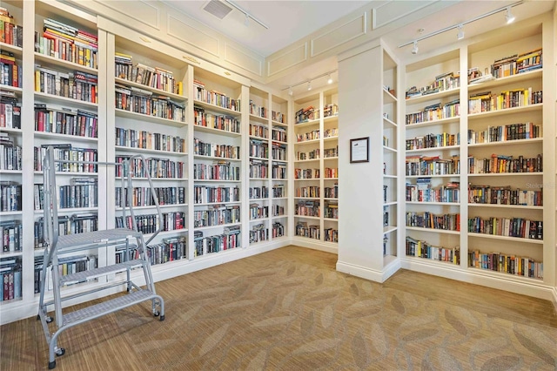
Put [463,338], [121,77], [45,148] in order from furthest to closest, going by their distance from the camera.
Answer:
[121,77] > [45,148] > [463,338]

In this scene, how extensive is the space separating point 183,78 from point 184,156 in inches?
43.2

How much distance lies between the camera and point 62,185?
2.44 metres

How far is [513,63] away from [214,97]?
12.5ft

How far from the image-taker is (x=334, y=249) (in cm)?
421

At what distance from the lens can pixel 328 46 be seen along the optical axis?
11.1 ft

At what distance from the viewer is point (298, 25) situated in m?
3.45

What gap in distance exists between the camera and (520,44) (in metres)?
2.84

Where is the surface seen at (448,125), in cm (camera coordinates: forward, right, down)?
(327, 232, -81)

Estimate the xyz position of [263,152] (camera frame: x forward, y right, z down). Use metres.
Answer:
(4.43, -0.28, -0.60)

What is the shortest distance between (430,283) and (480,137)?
1913 millimetres

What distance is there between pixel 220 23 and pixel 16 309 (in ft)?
12.8

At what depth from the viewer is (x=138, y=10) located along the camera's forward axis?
2.81 m

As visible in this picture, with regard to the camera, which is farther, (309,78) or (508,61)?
(309,78)

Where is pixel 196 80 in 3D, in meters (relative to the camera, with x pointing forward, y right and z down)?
(3.54, -1.21, -1.55)

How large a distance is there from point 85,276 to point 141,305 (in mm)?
679

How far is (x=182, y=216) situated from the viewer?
3346 mm

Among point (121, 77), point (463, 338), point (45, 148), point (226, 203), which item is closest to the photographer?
point (463, 338)

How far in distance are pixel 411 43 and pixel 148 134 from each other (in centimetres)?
351

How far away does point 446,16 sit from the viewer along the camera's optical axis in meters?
2.59

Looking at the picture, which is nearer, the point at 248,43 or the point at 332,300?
the point at 332,300

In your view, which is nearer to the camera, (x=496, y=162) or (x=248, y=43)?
(x=496, y=162)

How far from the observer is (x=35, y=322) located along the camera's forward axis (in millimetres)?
2074
